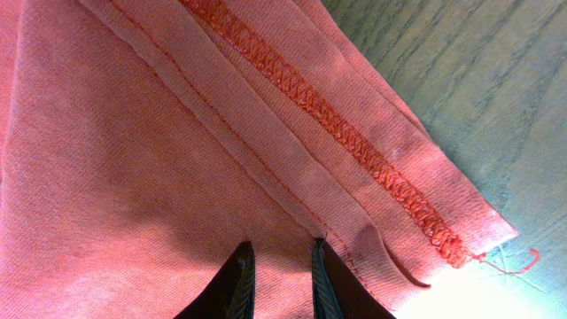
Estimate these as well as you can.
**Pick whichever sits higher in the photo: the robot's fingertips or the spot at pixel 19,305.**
the robot's fingertips

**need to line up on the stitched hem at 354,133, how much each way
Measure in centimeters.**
right: 2.3; up: 4.2

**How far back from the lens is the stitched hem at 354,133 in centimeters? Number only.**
8.8

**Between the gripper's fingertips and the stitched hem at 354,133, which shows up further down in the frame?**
the gripper's fingertips

